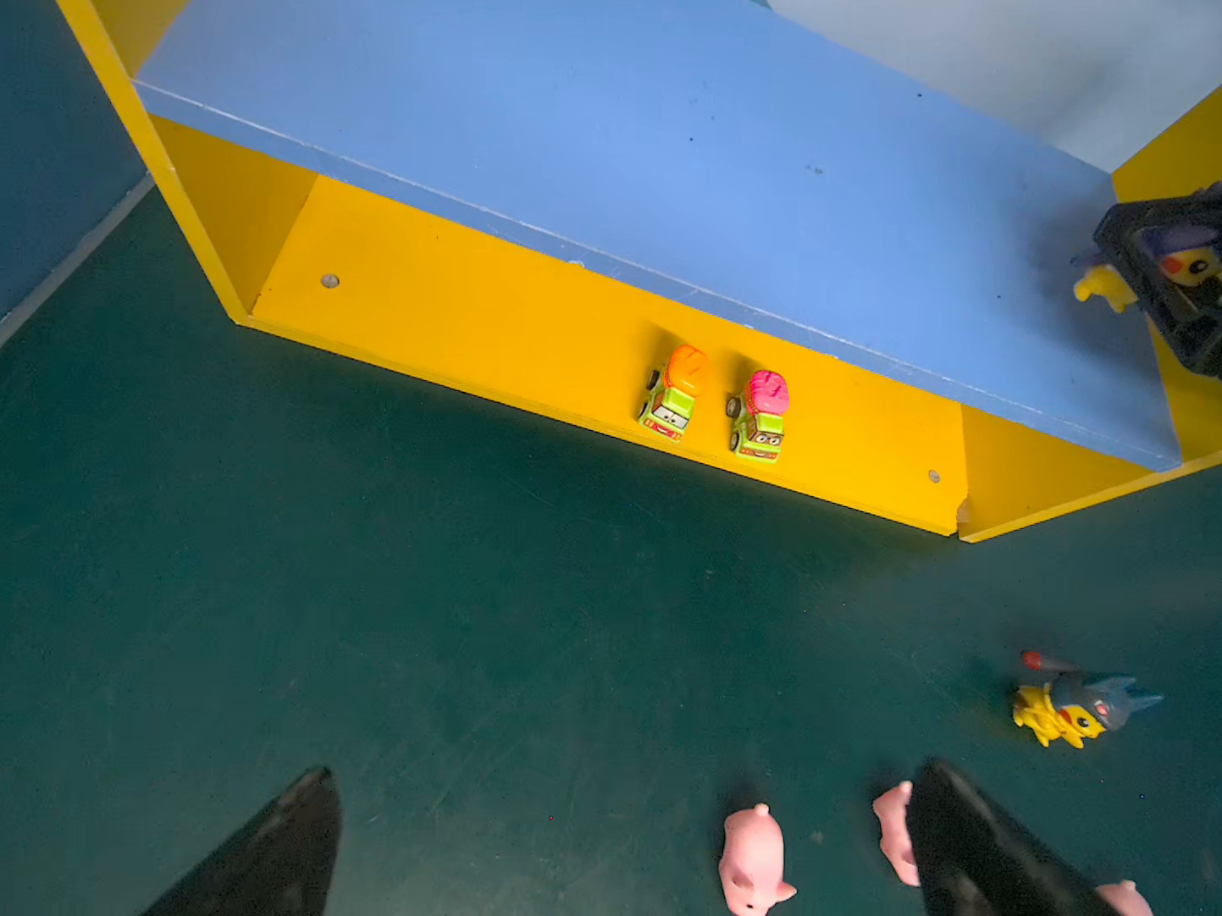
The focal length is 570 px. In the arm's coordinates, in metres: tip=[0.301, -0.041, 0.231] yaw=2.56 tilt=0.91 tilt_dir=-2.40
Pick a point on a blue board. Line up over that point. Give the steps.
Blue board: at (468, 57)
Where the gripper would land: (495, 735)
Gap right in the picture ≈ -0.047 m
Gap up in the picture ≈ 0.253 m
Picture right, in the arm's axes = (cos(yaw), sin(yaw)) = (cos(2.56), sin(2.56)) = (-0.836, 0.549)
Picture up, in the arm's axes = (-sin(yaw), cos(yaw)) = (-0.549, -0.836)
Move = gap right × picture right + gap up × picture up = -0.047 × (-0.836, 0.549) + 0.253 × (-0.549, -0.836) = (-0.100, -0.237) m
New position = tip + move = (0.301, -0.041) + (-0.100, -0.237) = (0.201, -0.278) m
Distance to move = √((-0.100)² + (-0.237)²) = 0.257 m
Lined up to begin with (within 0.02 m)? 0.257 ≥ 0.02, so no
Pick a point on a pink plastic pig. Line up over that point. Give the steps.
Pink plastic pig: at (750, 861)
Where the gripper would land: (495, 735)
Gap right in the picture ≈ 0.127 m
Gap up in the picture ≈ -0.054 m
Picture right, in the arm's axes = (cos(yaw), sin(yaw)) = (cos(2.56), sin(2.56)) = (-0.836, 0.549)
Picture up, in the arm's axes = (-sin(yaw), cos(yaw)) = (-0.549, -0.836)
Move = gap right × picture right + gap up × picture up = 0.127 × (-0.836, 0.549) + (-0.054) × (-0.549, -0.836) = (-0.077, 0.115) m
New position = tip + move = (0.301, -0.041) + (-0.077, 0.115) = (0.224, 0.074) m
Distance to move = √((-0.077)² + 0.115²) = 0.138 m
Lined up to begin with (within 0.02 m)? 0.138 ≥ 0.02, so no
